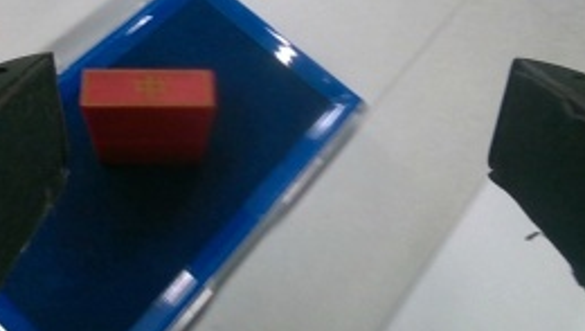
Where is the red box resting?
In the blue tray
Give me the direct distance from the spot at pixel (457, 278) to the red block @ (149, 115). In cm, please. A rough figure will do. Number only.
12
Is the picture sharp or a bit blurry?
The picture is a bit blurry.
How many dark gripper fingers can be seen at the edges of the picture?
Two
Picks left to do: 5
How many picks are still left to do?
There are 5 picks left to do.
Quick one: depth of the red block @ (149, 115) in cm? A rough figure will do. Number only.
12
